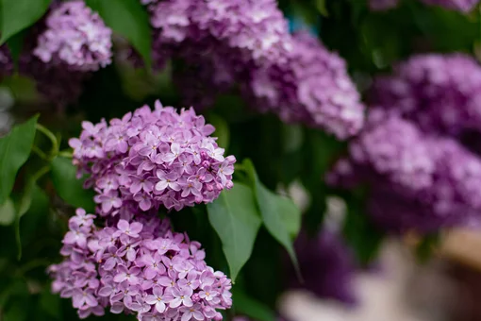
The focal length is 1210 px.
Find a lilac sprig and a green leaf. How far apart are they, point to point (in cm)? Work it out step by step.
Lilac sprig: pixel (424, 173), depth ≈ 90.9 cm
Green leaf: pixel (276, 213), depth ≈ 75.4 cm
Difference across the image ≈ 11.4 cm
Depth difference = 90.9 − 75.4 = 15.5 cm
Distance = √(difference across the image² + depth difference²) = √(11.4² + 15.5²) = 19.2 cm
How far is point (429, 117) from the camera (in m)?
0.98
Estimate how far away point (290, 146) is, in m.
0.92
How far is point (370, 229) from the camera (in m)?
1.08
